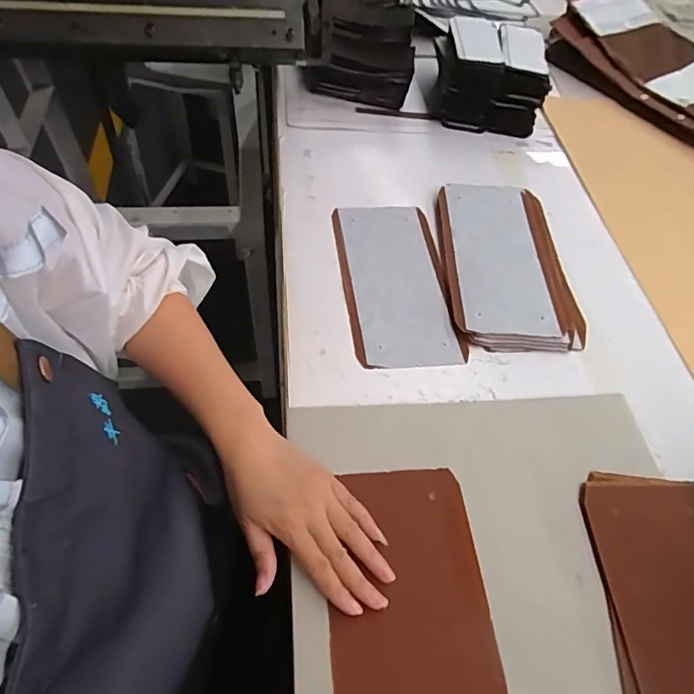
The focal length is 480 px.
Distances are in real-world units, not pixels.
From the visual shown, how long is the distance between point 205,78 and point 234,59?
1.511 ft

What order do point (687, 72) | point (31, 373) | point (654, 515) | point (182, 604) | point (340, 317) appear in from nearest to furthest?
point (31, 373) → point (182, 604) → point (654, 515) → point (340, 317) → point (687, 72)

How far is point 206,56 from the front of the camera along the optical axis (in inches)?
25.82

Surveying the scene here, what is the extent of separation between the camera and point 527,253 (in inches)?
24.09

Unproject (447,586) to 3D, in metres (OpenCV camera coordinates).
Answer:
(0.083, 0.198, 0.392)

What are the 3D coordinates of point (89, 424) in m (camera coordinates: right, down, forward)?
(-0.157, 0.048, 0.290)

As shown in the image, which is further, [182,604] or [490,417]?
[490,417]

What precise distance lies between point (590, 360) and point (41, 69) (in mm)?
1062

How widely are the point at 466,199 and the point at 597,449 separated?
14.44 inches

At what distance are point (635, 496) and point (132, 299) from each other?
0.487 meters

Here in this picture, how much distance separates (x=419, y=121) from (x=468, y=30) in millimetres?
166

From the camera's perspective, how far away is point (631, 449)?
1.586 ft

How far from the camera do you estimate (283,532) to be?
0.382 m

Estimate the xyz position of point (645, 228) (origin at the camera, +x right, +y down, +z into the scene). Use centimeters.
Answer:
(44.6, -17.7, 71.6)

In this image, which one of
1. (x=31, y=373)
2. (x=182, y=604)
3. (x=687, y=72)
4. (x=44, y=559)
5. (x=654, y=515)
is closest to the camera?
(x=44, y=559)

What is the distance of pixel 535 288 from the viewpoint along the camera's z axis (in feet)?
1.896

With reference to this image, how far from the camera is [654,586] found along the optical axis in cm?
40.4

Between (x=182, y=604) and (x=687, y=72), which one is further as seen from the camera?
(x=687, y=72)

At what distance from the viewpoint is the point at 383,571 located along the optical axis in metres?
0.391

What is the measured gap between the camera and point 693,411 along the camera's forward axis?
0.517 metres

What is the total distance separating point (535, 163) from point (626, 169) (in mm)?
182

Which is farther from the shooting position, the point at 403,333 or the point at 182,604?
the point at 403,333

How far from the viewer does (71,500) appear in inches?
10.17
